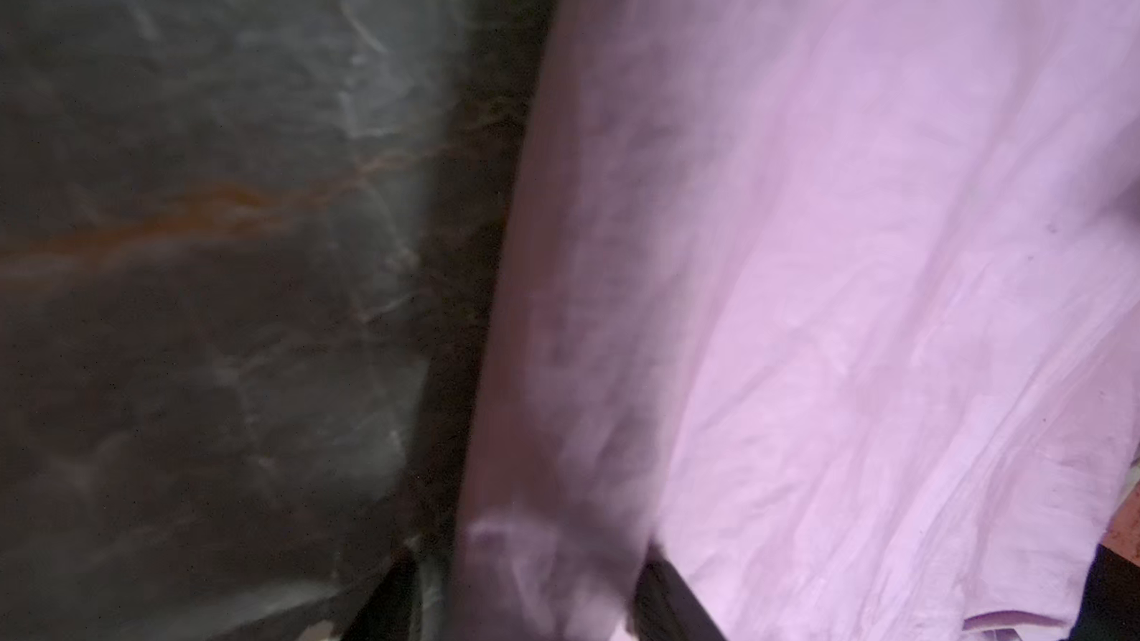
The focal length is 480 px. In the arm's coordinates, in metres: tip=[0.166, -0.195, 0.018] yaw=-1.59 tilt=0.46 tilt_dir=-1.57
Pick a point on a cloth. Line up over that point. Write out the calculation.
Cloth: pixel (861, 262)
Going straight down, the gripper lands at: (530, 582)
Offset right in the picture ≈ 0.058 m
Offset up in the picture ≈ 0.058 m
Picture right, in the arm's axes = (cos(yaw), sin(yaw)) = (cos(-1.59), sin(-1.59)) = (-0.019, -1.000)
Picture up, in the arm's axes = (-sin(yaw), cos(yaw)) = (1.000, -0.019)
Move = offset right × picture right + offset up × picture up = 0.058 × (-0.019, -1.000) + 0.058 × (1.000, -0.019) = (0.057, -0.059) m
New position = tip + move = (0.166, -0.195) + (0.057, -0.059) = (0.223, -0.254) m
Distance to move = √(0.057² + (-0.059)²) = 0.082 m
Lined up before the move (within 0.02 m)? 0.082 ≥ 0.02, so no
